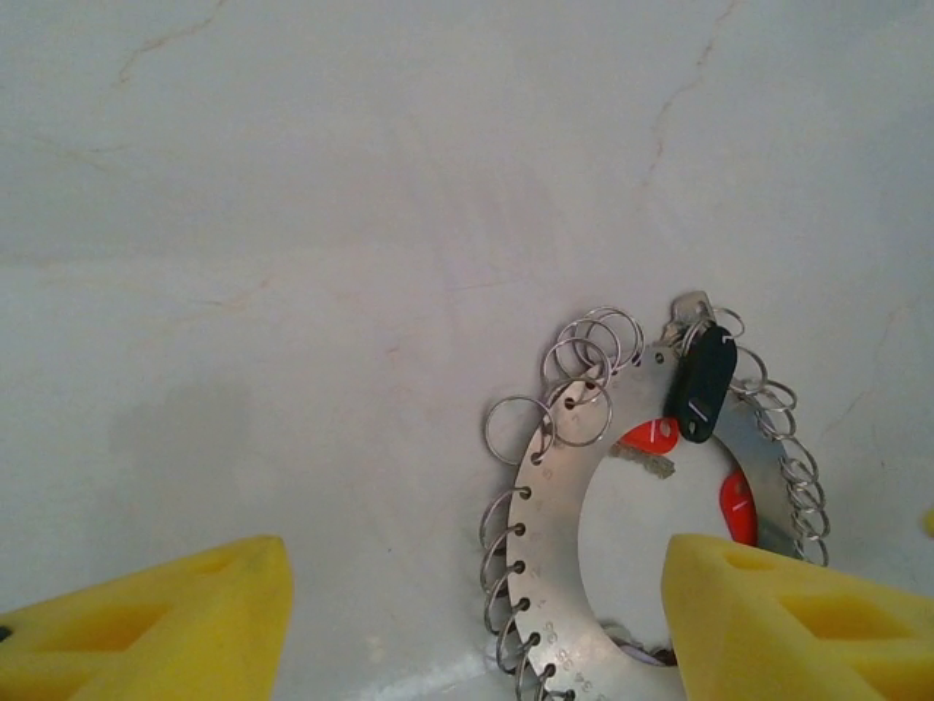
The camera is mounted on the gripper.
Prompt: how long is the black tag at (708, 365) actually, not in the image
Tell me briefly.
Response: About 4.5 centimeters, I think.

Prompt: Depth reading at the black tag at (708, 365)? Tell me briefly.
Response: Close to 21.7 centimeters.

